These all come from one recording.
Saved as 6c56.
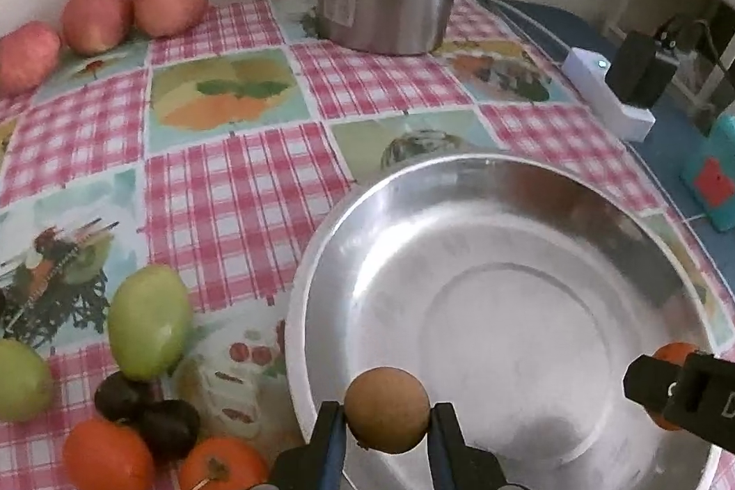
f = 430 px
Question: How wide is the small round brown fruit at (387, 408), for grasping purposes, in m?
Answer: 0.024 metres

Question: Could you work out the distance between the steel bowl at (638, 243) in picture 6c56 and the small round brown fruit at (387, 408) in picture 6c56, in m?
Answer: 0.211 metres

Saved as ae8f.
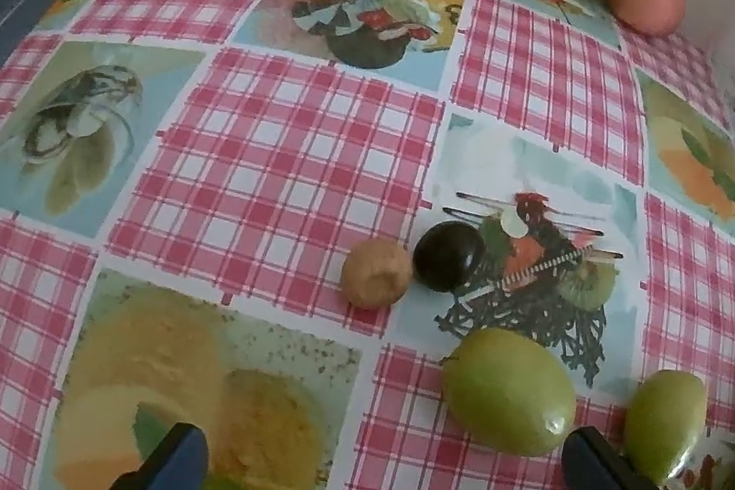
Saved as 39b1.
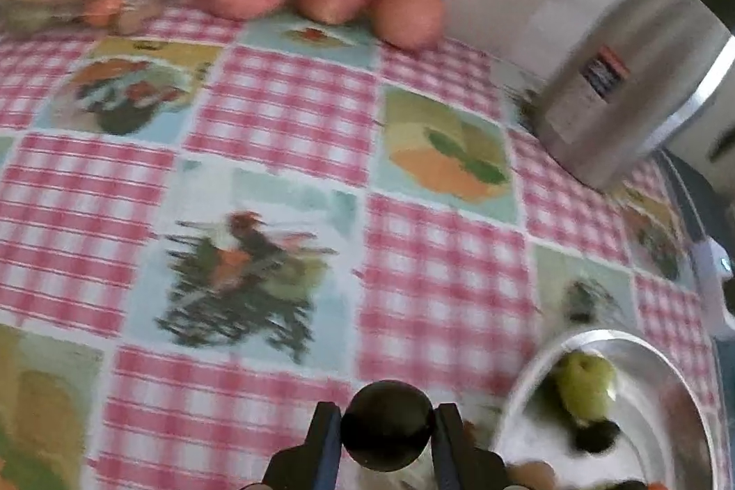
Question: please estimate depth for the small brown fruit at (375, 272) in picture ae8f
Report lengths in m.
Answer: 0.149 metres

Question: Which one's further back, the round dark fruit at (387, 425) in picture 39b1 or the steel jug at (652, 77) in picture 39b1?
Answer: the steel jug

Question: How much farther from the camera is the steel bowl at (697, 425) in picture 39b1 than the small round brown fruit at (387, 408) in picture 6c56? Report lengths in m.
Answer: 0.155 metres

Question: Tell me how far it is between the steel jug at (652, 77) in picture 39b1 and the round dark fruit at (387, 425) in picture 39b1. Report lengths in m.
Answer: 0.351 metres

